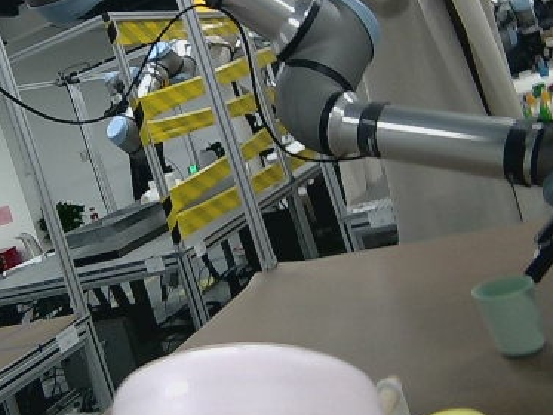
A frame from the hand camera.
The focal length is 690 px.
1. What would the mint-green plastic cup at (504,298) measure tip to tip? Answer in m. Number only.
0.102
